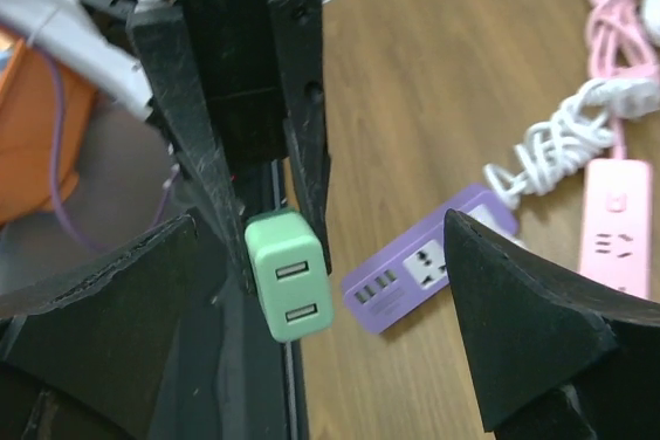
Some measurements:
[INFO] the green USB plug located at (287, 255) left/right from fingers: Left 0.5 inches.
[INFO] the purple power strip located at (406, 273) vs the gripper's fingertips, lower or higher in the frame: Lower.
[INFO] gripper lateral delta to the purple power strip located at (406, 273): Right 2.6 inches.
